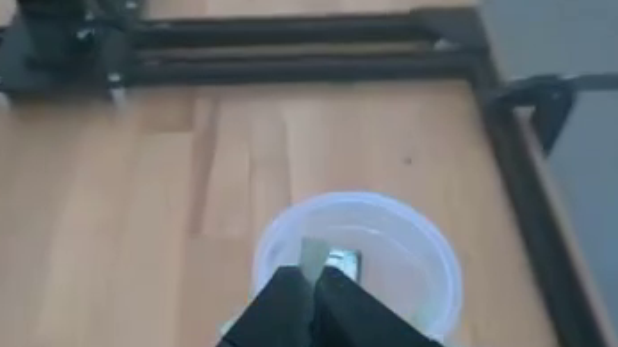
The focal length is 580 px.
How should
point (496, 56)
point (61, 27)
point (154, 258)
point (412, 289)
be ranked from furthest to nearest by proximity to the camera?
point (496, 56) → point (61, 27) → point (154, 258) → point (412, 289)

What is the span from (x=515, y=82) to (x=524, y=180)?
8.6cm

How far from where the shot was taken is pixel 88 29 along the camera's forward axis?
0.486 metres

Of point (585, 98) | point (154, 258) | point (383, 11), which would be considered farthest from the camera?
point (585, 98)

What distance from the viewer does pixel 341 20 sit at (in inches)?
22.05

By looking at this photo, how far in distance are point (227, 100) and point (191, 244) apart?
0.155m

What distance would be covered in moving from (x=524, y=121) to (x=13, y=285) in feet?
1.338

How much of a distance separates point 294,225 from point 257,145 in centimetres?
16.3

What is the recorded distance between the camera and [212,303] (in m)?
0.378

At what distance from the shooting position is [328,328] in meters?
0.086

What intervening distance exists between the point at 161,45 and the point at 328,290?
0.479 metres

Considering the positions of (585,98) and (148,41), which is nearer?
(148,41)

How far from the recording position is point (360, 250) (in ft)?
1.177

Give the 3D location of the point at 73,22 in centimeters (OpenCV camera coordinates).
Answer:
(-20.0, -12.9, 47.7)

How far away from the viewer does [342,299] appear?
0.092 meters

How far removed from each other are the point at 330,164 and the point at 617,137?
1474 mm

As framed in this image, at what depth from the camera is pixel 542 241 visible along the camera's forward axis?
0.410 metres

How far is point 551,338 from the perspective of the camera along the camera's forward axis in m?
0.374

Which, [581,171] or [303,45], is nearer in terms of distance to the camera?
[303,45]

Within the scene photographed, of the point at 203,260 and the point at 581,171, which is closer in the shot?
the point at 203,260

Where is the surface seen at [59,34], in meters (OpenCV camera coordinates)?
(-0.212, -0.118, 0.476)

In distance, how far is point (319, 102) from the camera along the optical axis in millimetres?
512

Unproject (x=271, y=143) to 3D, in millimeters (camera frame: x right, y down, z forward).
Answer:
(-32, -24, 478)
